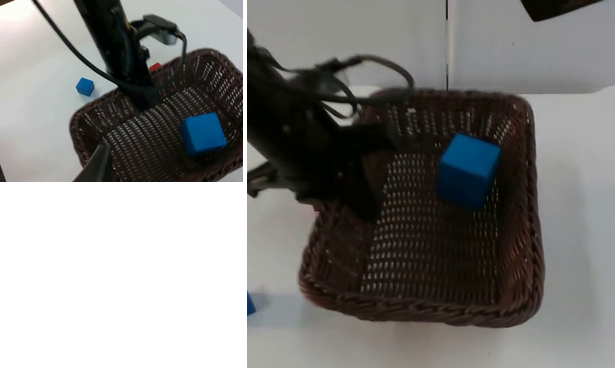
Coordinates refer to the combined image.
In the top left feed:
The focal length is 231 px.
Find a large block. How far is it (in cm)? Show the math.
Location: (203, 133)
Edge pixels: (183, 138), (221, 127)
Apparent span = sqrt((221 - 183)^2 + (138 - 127)^2) = 40 px
True span ≈ 7.3 cm
Distance = focal length * true span / apparent span = 231 * 7.3 / 40 = 42.2 cm
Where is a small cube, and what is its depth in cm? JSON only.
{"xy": [85, 86], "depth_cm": 51.3}
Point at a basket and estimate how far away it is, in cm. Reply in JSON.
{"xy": [95, 129], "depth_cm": 44.8}
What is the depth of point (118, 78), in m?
0.34
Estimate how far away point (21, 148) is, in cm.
47.3
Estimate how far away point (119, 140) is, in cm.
46.9
